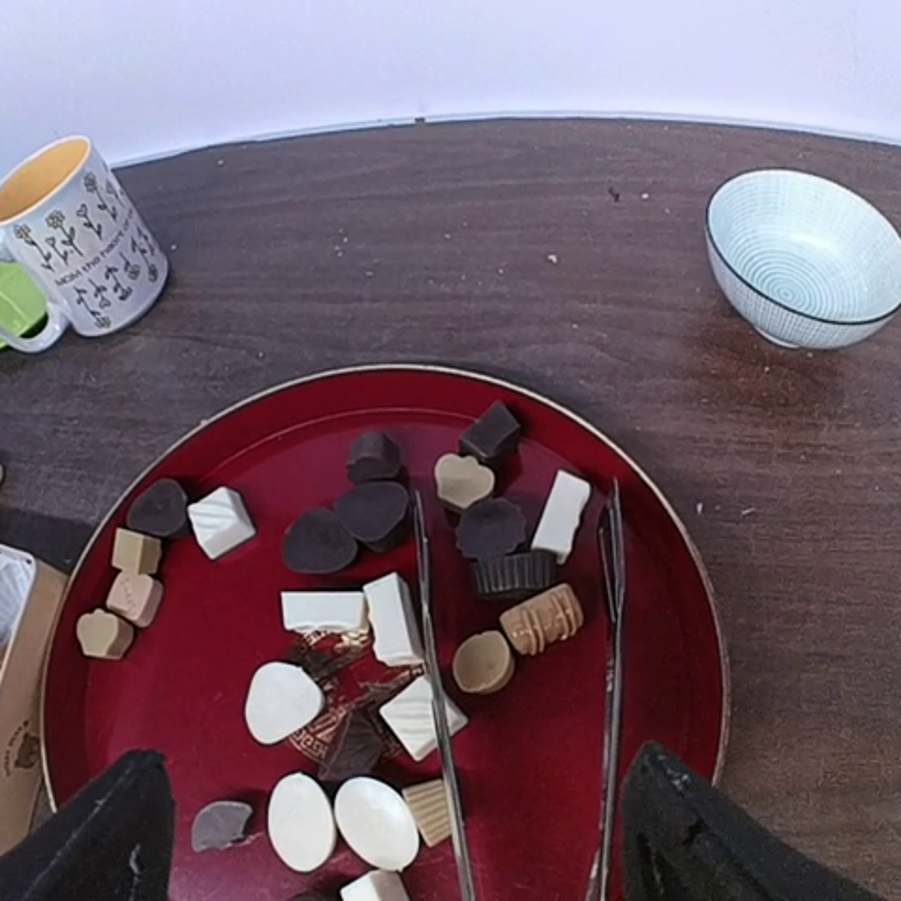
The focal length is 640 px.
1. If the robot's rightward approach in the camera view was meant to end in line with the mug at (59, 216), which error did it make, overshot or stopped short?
overshot
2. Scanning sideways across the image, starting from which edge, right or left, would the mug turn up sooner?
left
